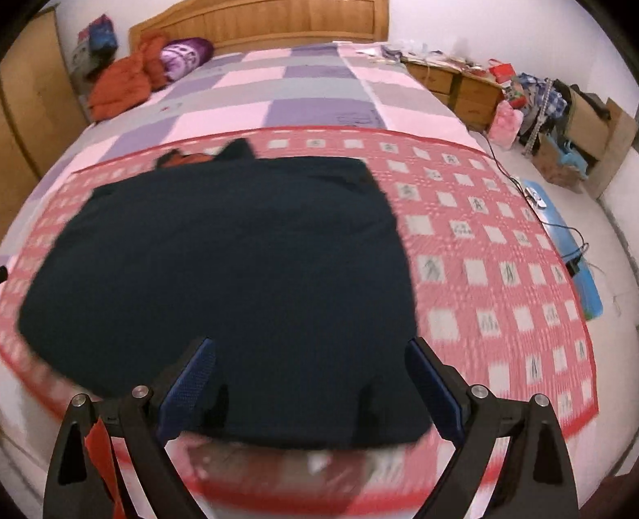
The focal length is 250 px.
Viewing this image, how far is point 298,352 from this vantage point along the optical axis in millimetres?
226

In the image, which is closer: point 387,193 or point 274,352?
point 274,352

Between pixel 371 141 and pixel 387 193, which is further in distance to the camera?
pixel 371 141

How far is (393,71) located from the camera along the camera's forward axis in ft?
3.27

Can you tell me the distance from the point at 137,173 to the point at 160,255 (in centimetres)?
39.0

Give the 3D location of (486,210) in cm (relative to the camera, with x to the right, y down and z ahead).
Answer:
(32.2, -9.8, 40.3)

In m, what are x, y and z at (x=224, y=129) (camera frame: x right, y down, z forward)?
(-0.254, -0.356, 0.583)

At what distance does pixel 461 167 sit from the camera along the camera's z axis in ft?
1.59

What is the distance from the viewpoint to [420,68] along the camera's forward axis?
1.21 metres

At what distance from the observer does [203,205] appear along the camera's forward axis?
325 millimetres

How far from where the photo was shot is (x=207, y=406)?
0.19 m

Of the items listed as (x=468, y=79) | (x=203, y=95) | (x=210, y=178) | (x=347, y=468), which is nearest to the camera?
(x=347, y=468)

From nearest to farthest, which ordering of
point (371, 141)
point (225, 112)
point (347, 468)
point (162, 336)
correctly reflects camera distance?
point (347, 468), point (162, 336), point (371, 141), point (225, 112)

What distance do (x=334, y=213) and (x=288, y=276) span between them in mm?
106

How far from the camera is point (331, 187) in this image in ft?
1.14

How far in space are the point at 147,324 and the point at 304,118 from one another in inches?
23.68

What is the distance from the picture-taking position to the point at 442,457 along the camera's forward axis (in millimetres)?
181

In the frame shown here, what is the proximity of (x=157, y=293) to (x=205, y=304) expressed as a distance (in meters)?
0.07

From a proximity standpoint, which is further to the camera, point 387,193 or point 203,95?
point 203,95

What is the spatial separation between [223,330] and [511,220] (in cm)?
53.4

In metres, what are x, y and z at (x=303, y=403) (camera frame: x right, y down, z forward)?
(-0.014, 0.129, 0.199)

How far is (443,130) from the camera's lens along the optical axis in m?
0.60

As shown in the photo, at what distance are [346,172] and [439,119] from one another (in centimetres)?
56.7
